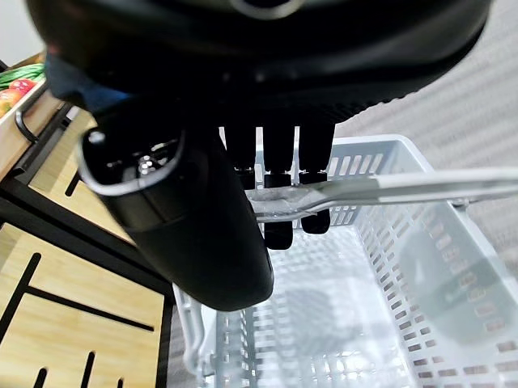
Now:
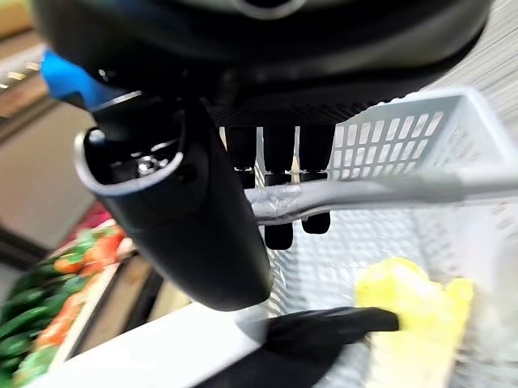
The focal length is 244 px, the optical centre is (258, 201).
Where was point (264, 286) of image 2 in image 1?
on the gripper
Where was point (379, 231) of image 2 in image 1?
hidden
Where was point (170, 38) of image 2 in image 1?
on the gripper
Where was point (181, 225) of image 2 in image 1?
on the gripper
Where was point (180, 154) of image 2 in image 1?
moved
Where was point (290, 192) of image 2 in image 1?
moved
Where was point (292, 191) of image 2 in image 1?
moved
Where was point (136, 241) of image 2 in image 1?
on the gripper
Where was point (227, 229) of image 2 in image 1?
on the gripper
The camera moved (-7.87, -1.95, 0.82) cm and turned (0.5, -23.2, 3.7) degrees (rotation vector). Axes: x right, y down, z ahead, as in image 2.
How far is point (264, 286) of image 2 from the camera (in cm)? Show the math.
Match in image 1: it moves with the camera, so can't triangulate
Estimated depth ≈ 8.7 cm
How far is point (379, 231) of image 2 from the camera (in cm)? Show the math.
Match in image 1: hidden, so can't triangulate
Estimated depth ≈ 34.4 cm
